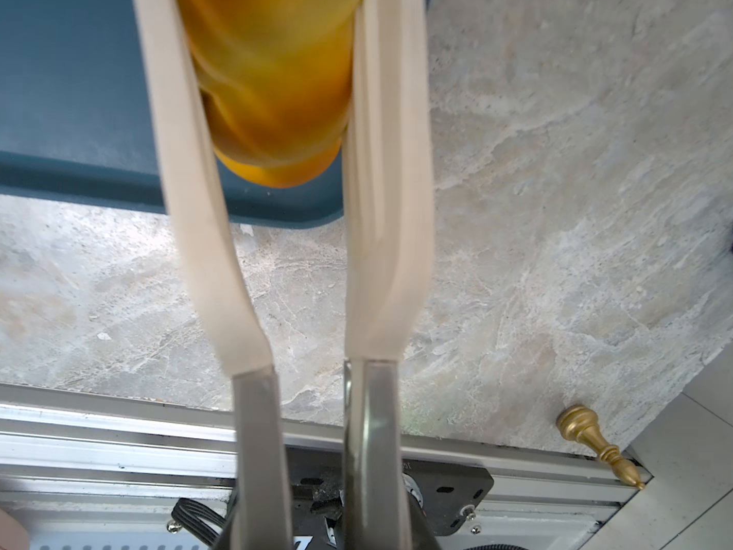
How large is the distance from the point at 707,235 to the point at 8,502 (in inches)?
17.02

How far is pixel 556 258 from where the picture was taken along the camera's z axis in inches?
8.58

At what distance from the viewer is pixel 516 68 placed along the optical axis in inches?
6.36

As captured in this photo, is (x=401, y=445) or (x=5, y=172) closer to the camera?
(x=5, y=172)

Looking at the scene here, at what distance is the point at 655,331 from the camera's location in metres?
0.282

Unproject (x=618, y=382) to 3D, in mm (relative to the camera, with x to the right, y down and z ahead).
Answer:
(193, 80, 297)

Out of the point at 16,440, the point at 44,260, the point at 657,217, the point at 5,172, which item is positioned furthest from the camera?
the point at 657,217

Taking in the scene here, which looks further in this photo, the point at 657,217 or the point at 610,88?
the point at 657,217

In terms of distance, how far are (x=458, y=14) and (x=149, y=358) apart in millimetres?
193

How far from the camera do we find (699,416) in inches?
14.79

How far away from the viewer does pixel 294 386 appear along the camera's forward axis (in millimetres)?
194

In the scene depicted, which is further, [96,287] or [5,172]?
[96,287]

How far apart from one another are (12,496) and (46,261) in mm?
134

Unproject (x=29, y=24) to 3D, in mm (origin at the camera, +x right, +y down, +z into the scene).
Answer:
(-102, -71, 95)

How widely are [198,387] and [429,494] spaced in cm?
13.6

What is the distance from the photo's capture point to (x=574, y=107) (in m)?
0.179

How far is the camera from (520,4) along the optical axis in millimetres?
151

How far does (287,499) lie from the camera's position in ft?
0.176

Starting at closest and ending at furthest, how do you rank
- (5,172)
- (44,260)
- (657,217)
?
(5,172) < (44,260) < (657,217)

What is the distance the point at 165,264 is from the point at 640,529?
508mm

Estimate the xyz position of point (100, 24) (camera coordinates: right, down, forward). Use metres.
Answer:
(-0.084, -0.073, 0.101)

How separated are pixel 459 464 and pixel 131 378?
0.663 ft

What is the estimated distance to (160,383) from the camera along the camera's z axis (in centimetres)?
16.4
